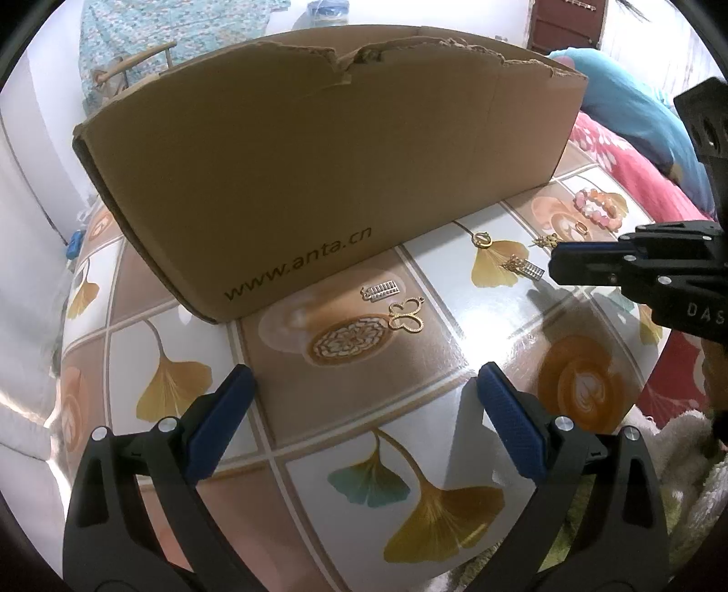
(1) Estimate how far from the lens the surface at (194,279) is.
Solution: about 0.095 m
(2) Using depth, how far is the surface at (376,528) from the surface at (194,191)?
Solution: about 0.132 m
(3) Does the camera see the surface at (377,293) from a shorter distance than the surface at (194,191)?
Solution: nope
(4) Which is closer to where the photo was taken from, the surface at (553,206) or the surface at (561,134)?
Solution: the surface at (561,134)
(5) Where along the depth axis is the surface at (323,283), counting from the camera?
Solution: about 0.142 m
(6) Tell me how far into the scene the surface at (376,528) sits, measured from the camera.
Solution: about 0.077 m
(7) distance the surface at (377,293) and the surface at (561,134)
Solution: about 0.196 m
